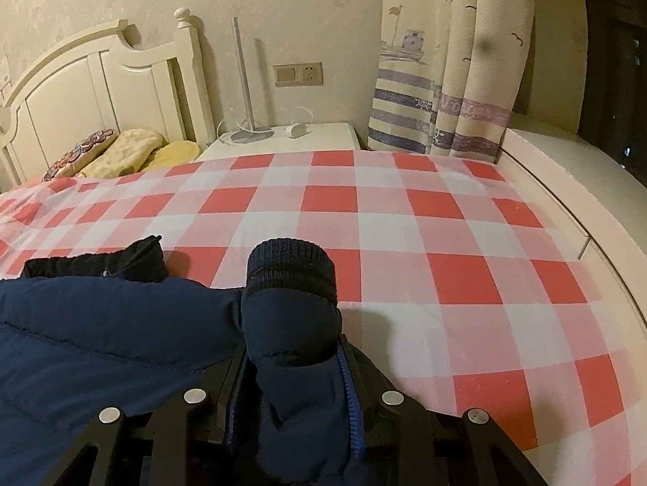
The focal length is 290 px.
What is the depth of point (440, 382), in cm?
13.7
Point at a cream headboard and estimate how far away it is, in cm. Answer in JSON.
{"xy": [97, 81], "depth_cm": 75.8}
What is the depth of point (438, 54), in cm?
41.7
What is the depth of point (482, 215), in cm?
24.6
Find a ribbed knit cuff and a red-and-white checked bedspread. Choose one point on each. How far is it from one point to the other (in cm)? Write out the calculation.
Ribbed knit cuff: pixel (290, 267), depth ~ 11.9 cm
Red-and-white checked bedspread: pixel (385, 225), depth ~ 24.4 cm
Offset in the image plane ~ 9.2 cm
Depth offset = 24.4 - 11.9 = 12.5 cm
Total distance = sqrt(offset in the image plane**2 + depth offset**2) = sqrt(9.2**2 + 12.5**2) = 15.5 cm
